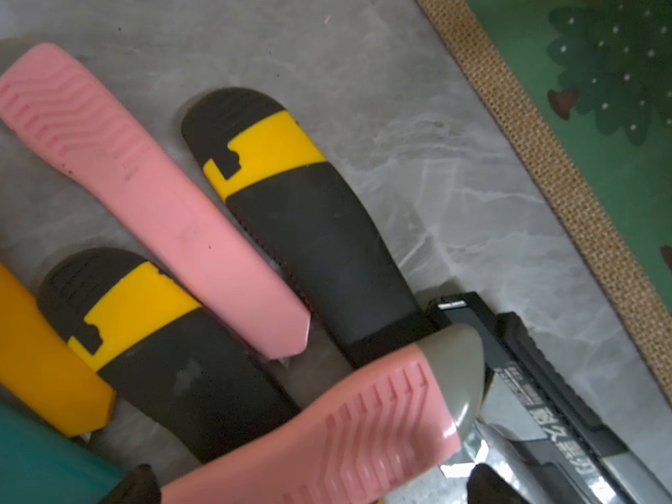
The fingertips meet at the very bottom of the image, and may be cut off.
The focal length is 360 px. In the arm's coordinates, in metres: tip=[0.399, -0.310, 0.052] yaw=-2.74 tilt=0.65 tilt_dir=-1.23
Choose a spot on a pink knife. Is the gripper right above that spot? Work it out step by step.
Pink knife: at (328, 444)
Where the gripper would land: (309, 470)
Offset right in the picture ≈ 0.005 m
Offset up in the picture ≈ 0.008 m
Picture right, in the arm's axes = (cos(yaw), sin(yaw)) = (cos(-2.74), sin(-2.74)) = (-0.920, -0.391)
Picture up, in the arm's axes = (-sin(yaw), cos(yaw)) = (0.391, -0.920)
Move = offset right × picture right + offset up × picture up = 0.005 × (-0.920, -0.391) + 0.008 × (0.391, -0.920) = (-0.001, -0.009) m
Goal = tip + move = (0.399, -0.310) + (-0.001, -0.009) = (0.398, -0.319) m
Distance to move = √((-0.001)² + (-0.009)²) = 0.009 m
Lined up (within 0.02 m)? 0.009 < 0.02, so yes
